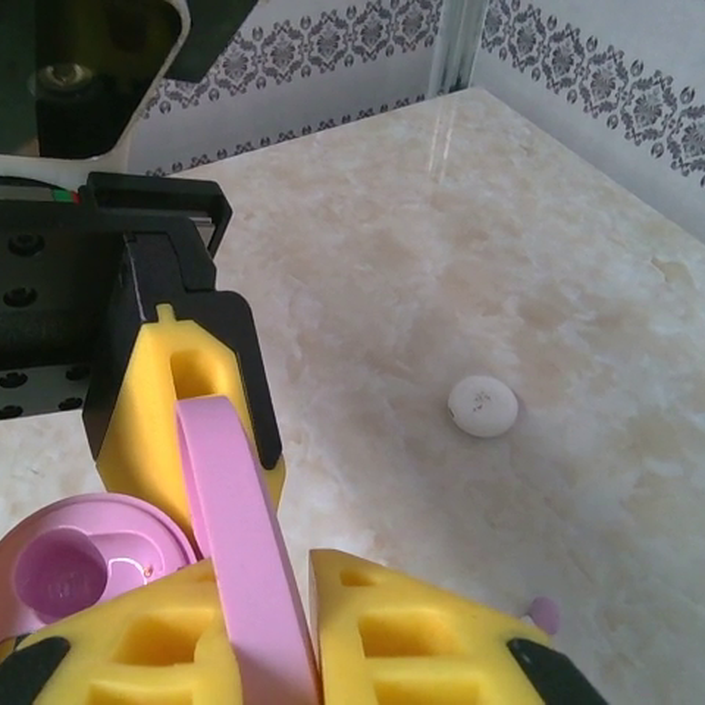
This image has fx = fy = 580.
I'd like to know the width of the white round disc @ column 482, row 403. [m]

0.049 meters

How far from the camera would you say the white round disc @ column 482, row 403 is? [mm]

419 millimeters

